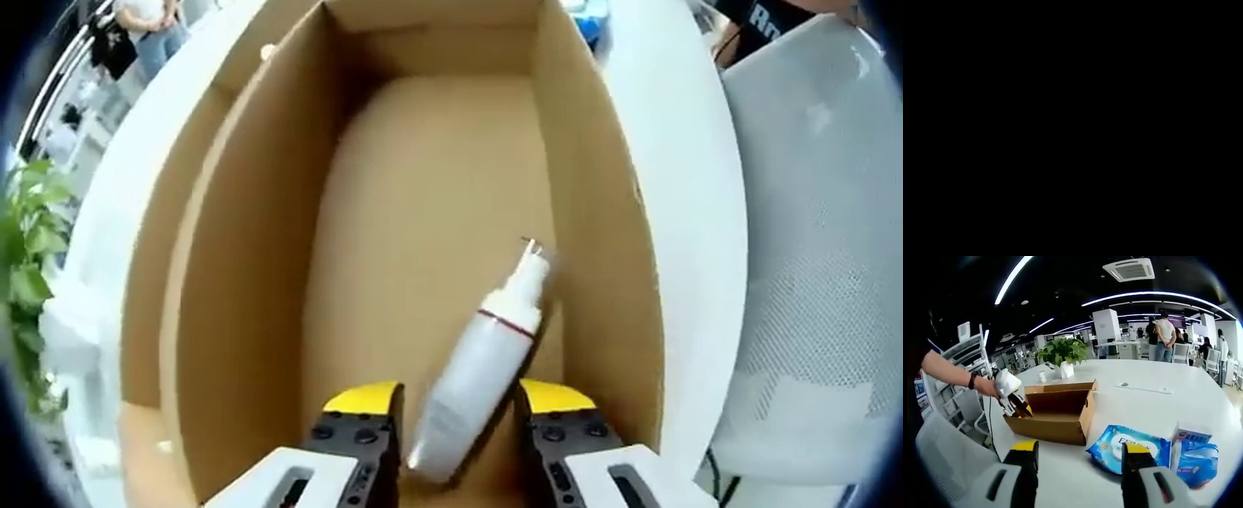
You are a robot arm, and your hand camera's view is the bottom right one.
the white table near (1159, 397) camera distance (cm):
37
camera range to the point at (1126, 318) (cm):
492
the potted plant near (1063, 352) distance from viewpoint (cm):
69
